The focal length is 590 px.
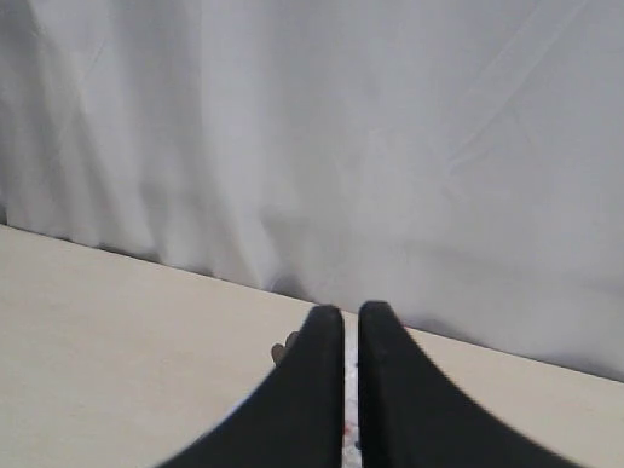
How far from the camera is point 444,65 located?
1.815ft

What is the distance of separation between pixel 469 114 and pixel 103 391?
48.4cm

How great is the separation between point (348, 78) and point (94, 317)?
439 mm

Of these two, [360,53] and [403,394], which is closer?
[403,394]

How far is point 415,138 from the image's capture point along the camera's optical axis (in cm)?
60.6

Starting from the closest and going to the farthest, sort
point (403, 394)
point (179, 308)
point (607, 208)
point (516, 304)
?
1. point (403, 394)
2. point (607, 208)
3. point (516, 304)
4. point (179, 308)

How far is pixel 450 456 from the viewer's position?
0.211 ft

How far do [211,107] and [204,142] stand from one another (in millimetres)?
49

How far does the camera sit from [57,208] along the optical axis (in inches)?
34.37

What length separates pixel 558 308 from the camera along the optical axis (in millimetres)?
655

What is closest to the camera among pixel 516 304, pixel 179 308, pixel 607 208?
pixel 607 208

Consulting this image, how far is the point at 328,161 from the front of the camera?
26.08 inches

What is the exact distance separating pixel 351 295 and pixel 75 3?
472 mm

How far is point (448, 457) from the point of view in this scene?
6.4 cm

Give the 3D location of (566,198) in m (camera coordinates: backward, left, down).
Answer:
(-0.581, -0.250, -0.035)

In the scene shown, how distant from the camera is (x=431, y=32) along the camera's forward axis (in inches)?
21.25

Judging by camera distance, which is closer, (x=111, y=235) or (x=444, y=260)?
(x=444, y=260)

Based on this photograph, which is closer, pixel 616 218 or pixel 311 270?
pixel 616 218

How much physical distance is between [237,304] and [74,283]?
0.227m

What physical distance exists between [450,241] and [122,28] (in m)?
0.437

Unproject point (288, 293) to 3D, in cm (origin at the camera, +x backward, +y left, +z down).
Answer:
(-80.3, 3.1, 7.9)

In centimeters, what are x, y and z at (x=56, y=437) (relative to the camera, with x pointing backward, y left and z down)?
(-61.8, 25.5, 20.2)

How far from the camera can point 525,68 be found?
1.731 ft
